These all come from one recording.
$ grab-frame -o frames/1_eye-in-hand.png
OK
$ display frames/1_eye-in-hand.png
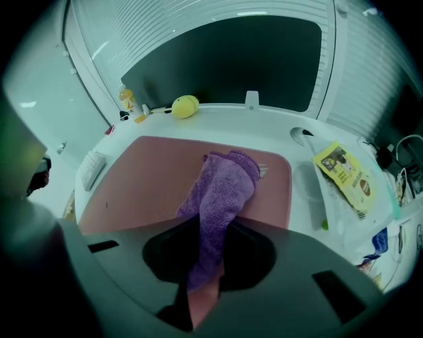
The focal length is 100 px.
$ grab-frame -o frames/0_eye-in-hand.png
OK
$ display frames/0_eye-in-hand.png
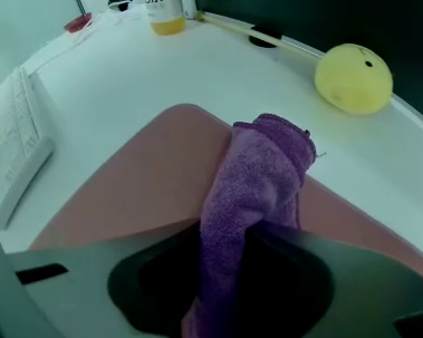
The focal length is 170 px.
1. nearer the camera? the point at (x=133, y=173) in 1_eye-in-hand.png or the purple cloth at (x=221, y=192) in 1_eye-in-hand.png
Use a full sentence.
Looking at the point at (x=133, y=173) in 1_eye-in-hand.png and the purple cloth at (x=221, y=192) in 1_eye-in-hand.png, the camera sits closer to the purple cloth at (x=221, y=192) in 1_eye-in-hand.png.
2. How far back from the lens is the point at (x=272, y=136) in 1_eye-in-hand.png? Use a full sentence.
The point at (x=272, y=136) in 1_eye-in-hand.png is at a depth of 187 millimeters.
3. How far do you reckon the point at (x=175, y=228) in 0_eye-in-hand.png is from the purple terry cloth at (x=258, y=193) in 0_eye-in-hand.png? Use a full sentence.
The distance from the point at (x=175, y=228) in 0_eye-in-hand.png to the purple terry cloth at (x=258, y=193) in 0_eye-in-hand.png is 40 millimeters.
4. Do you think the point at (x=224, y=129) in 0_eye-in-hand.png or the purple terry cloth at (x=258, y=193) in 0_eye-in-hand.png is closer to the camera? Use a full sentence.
Checking the point at (x=224, y=129) in 0_eye-in-hand.png against the purple terry cloth at (x=258, y=193) in 0_eye-in-hand.png, the one with less depth is the purple terry cloth at (x=258, y=193) in 0_eye-in-hand.png.
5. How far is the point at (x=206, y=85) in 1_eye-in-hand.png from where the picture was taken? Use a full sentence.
The z-distance from the camera to the point at (x=206, y=85) in 1_eye-in-hand.png is 261 millimeters.
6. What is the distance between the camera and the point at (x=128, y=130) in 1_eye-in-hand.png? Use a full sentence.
The camera sees the point at (x=128, y=130) in 1_eye-in-hand.png at a depth of 401 millimeters.
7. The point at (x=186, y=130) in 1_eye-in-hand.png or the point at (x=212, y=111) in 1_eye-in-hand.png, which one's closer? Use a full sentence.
Of the point at (x=186, y=130) in 1_eye-in-hand.png and the point at (x=212, y=111) in 1_eye-in-hand.png, the one nearer the lens is the point at (x=186, y=130) in 1_eye-in-hand.png.
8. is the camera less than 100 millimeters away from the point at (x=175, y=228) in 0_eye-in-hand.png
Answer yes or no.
Yes
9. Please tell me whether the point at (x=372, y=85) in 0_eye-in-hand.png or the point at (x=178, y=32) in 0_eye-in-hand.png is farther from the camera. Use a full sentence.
From the camera's viewpoint, the farther of the point at (x=372, y=85) in 0_eye-in-hand.png and the point at (x=178, y=32) in 0_eye-in-hand.png is the point at (x=178, y=32) in 0_eye-in-hand.png.
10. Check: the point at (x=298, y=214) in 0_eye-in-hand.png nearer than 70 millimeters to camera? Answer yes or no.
No
